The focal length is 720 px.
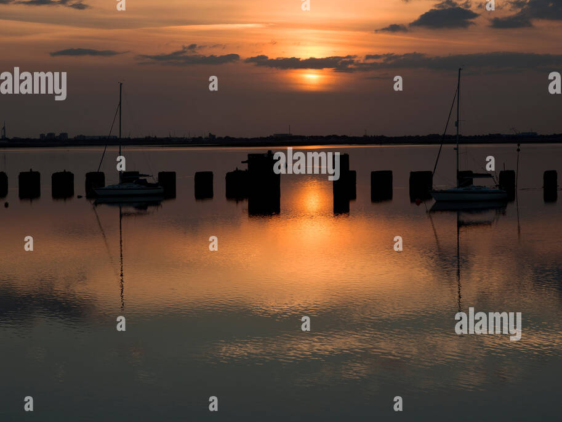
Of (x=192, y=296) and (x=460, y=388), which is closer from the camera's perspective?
(x=460, y=388)

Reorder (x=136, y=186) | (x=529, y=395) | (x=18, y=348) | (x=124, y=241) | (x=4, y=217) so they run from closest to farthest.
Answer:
(x=529, y=395)
(x=18, y=348)
(x=124, y=241)
(x=4, y=217)
(x=136, y=186)

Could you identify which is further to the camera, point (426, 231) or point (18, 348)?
point (426, 231)

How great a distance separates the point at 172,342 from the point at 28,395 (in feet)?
14.0

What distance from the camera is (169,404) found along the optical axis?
46.8ft

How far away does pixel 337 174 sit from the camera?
6243 cm

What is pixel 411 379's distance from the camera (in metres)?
15.4

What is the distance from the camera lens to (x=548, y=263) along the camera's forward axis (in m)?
30.4

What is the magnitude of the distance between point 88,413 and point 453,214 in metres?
41.1

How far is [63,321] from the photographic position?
20.8m

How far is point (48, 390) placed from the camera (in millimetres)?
15065

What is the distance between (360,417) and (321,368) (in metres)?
2.89

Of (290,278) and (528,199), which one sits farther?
(528,199)

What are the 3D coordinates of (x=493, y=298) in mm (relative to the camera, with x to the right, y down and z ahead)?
(7029, 2885, 23658)

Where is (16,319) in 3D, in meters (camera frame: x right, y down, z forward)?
(-7.58, 3.11, 21.12)

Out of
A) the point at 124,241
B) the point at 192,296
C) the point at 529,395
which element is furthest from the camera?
the point at 124,241

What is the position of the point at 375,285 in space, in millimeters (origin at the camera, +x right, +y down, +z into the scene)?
(3378, 2668, 25831)

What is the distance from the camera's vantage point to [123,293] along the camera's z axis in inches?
972

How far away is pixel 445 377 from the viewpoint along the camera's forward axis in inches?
614

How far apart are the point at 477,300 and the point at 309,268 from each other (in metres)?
8.14

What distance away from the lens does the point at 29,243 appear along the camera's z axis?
3757cm

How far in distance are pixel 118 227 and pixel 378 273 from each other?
2088 cm

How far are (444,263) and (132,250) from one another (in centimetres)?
1460
